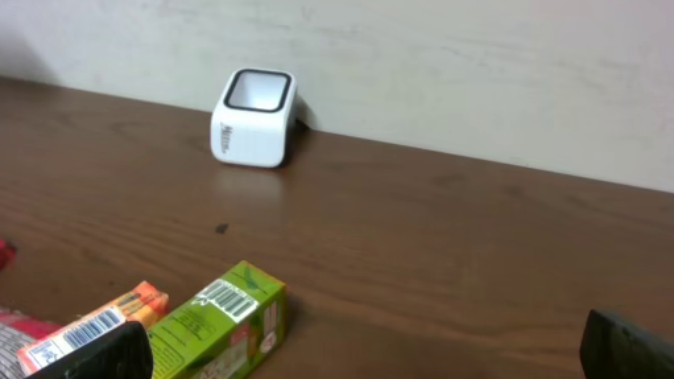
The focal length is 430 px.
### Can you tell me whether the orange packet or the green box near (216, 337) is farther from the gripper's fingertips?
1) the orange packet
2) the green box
1

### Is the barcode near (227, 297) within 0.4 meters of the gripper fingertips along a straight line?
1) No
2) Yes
2

